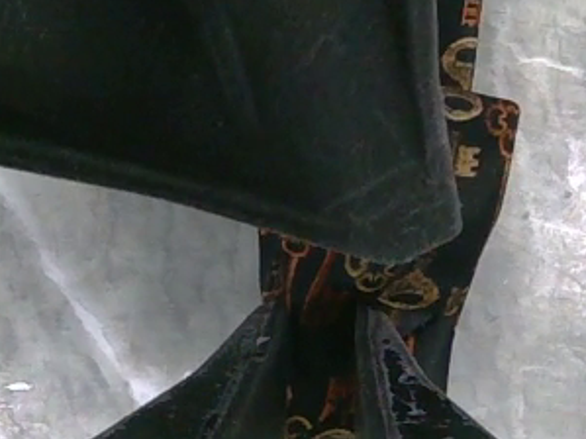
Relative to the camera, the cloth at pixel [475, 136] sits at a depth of 0.136 metres.
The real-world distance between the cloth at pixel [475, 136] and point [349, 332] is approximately 0.041 metres.
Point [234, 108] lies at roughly 0.096 metres from the camera.
